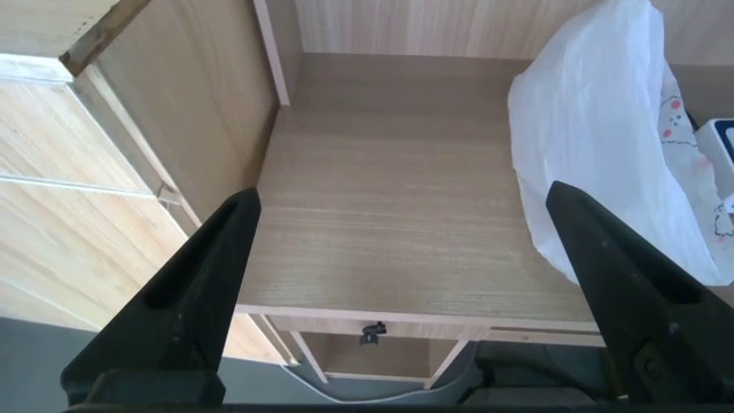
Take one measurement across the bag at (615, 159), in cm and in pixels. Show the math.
Actual size ≈ 22.3 cm
Endpoints: (521, 192), (694, 133)
Size in the image = √((694 − 521)² + (192 − 133)²) = 183 px
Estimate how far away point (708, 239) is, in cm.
39.0
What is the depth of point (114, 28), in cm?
26.6
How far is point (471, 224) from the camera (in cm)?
45.1
